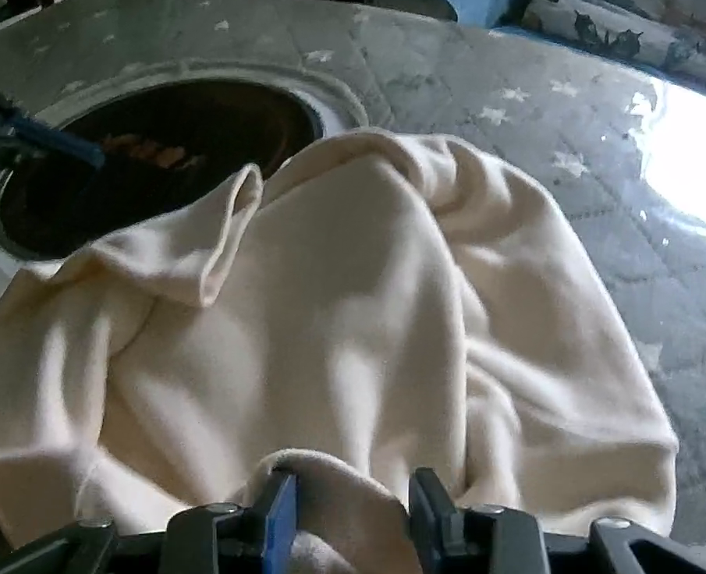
Please verify whether the lens is less than 300 mm from the garment located at (352, 312).
Answer: Yes
Depth check: which is nearer the camera, point (536, 141) or point (665, 494)?
Answer: point (665, 494)
I'd like the distance from the camera to point (679, 526). In millimeters, please. Just the number.
Answer: 175
What's the depth of point (385, 196) in this frame, in millimeters? Just the number.
Answer: 232
What's the range from the camera to point (470, 185), in millimeters? Just the number.
Answer: 254
quick q: point (280, 43) farther from cam than point (627, 561)?
Answer: Yes
Compute the norm of the vector from point (536, 141) to point (679, 526). In millimeters, please. Just the number.
Answer: 267
How far would I have to move to get from point (385, 196) to the garment located at (352, 312) in a straight line, in millimeters? Just the number.
Answer: 52
